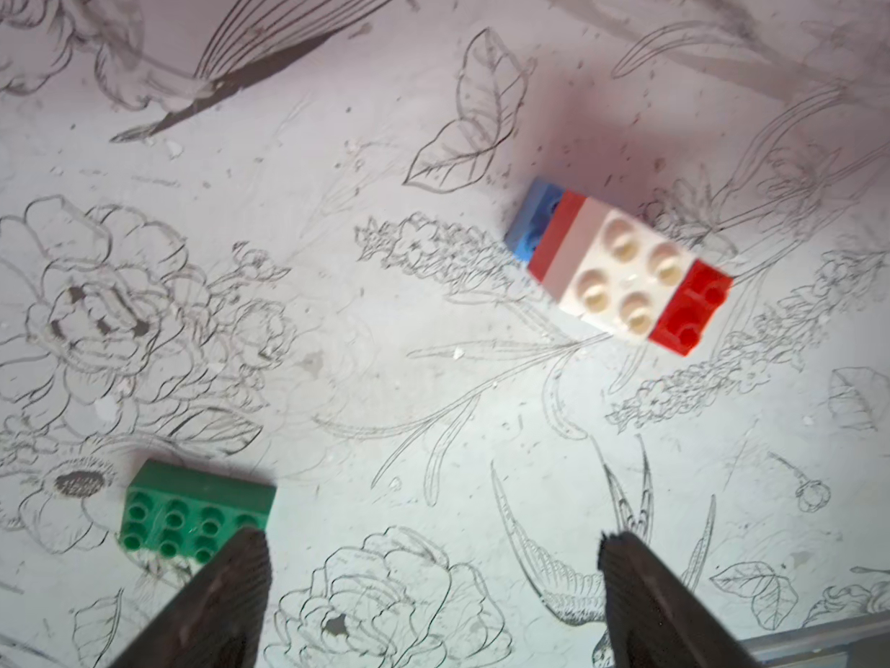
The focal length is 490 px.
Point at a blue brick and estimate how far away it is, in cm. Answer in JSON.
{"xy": [542, 199], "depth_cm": 19.7}
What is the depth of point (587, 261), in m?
0.143
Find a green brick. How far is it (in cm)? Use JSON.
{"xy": [186, 509], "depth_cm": 22.4}
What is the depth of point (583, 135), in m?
0.209
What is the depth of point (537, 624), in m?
0.289
